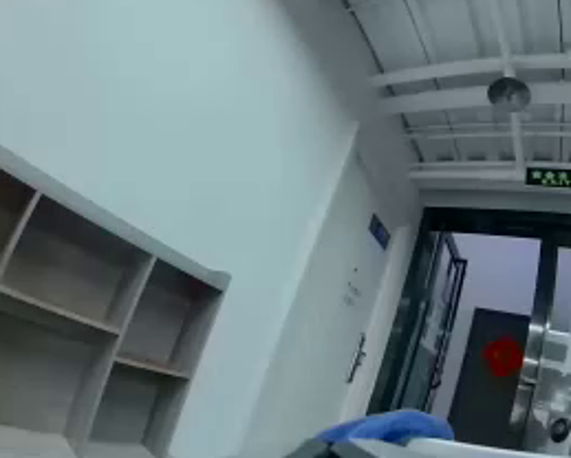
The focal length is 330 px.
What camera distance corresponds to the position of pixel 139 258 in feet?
2.827

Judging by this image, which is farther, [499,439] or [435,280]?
[435,280]

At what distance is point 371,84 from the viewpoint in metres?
1.881

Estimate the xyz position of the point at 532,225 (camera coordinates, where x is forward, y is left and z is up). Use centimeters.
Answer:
(211.7, -183.5, 8.6)

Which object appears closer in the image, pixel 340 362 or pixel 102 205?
pixel 102 205

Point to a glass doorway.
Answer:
[541,318]

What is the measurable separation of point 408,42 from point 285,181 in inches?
45.18

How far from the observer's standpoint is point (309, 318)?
1558mm

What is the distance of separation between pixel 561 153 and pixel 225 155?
84.12 inches

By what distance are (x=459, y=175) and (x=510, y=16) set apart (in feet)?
3.672

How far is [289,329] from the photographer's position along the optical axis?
1448mm

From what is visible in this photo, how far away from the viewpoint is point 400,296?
2.354 m

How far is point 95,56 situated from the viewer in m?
0.820

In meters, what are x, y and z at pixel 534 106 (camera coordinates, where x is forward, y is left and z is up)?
(1.647, -1.436, 0.788)

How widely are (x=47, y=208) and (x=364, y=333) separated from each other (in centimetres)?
181.3

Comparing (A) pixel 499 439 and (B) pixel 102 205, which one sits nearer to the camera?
(B) pixel 102 205

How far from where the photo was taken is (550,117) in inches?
64.74

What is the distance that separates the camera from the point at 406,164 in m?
2.324
